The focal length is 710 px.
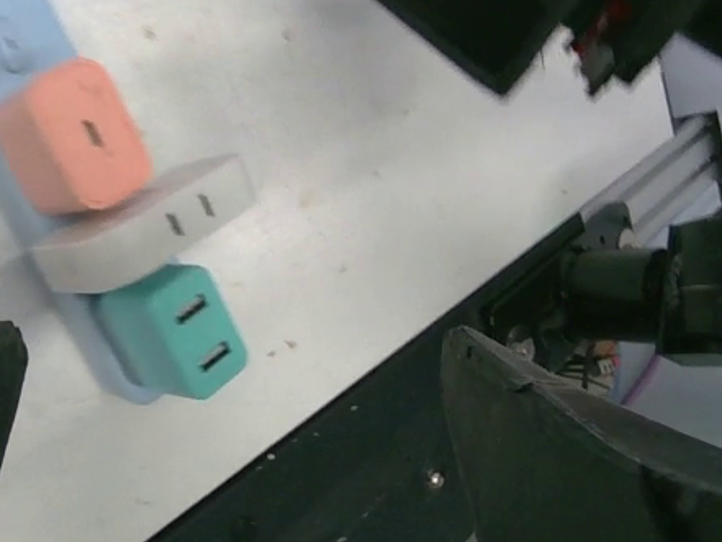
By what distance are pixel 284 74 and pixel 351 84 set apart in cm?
4.7

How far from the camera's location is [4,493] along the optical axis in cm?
24.3

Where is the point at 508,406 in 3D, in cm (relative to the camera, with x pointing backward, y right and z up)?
(-11.4, 2.2, -2.1)

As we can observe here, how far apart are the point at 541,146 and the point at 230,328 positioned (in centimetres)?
33.9

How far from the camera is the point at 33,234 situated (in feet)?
0.776

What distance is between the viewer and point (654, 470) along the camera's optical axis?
8.0 cm

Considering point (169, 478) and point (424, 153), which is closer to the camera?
point (169, 478)

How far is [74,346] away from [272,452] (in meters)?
0.114

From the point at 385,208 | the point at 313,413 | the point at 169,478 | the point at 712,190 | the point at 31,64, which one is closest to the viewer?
the point at 31,64

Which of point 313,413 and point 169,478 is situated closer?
point 169,478

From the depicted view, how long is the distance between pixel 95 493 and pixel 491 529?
19.8cm

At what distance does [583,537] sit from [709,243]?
37.6 centimetres

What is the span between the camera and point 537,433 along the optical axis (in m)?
0.103

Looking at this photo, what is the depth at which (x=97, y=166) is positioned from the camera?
199mm

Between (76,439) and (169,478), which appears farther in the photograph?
(169,478)

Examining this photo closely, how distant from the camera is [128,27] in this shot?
28.1 cm

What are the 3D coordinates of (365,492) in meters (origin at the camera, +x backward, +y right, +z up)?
(-0.376, 0.001, -0.115)

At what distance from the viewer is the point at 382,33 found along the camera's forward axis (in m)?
0.394

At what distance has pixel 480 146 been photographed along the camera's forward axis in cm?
45.8

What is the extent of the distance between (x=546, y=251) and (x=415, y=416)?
170 mm

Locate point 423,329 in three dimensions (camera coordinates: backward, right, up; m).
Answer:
(-0.415, 0.034, -0.033)

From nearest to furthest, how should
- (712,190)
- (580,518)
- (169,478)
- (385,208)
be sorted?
(580,518), (169,478), (385,208), (712,190)

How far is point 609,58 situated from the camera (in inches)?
7.61
